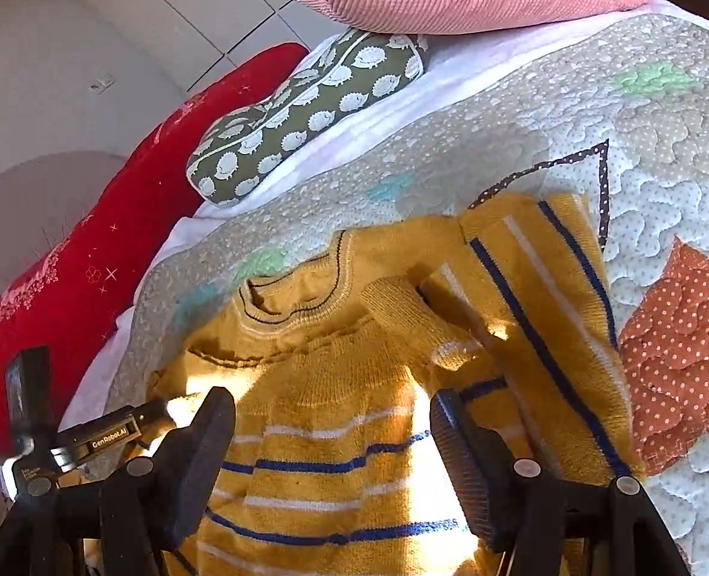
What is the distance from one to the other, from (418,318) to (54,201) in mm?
1761

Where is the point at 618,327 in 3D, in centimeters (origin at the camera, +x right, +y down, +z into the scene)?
(12.6, 1.8, 14.3)

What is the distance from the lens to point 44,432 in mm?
189

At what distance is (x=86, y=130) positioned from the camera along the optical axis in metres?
1.394

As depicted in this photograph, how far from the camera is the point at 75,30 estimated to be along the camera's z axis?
1.288 metres

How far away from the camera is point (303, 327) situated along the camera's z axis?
263mm

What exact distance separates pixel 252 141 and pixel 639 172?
1.566ft

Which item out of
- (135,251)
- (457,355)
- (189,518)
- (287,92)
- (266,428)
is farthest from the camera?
(135,251)

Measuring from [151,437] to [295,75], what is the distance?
22.69 inches

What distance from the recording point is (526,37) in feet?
1.133

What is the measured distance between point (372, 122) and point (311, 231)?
18.9cm

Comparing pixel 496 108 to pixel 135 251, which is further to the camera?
pixel 135 251

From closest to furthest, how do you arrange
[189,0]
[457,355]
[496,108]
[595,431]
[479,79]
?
[595,431] → [457,355] → [496,108] → [479,79] → [189,0]

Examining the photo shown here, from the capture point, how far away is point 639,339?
13.2 centimetres

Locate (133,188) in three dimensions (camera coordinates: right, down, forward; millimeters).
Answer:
(-440, -202, 630)

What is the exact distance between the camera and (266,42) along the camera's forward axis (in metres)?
1.689

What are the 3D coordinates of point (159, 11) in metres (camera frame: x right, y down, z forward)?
(-1.093, -1.615, 1.478)

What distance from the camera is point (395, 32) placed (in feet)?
1.176

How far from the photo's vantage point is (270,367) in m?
0.243

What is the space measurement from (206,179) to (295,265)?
283 millimetres

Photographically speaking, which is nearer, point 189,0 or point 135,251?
point 135,251

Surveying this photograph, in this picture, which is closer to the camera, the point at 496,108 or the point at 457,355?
the point at 457,355

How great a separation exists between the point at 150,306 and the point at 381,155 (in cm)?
41.5
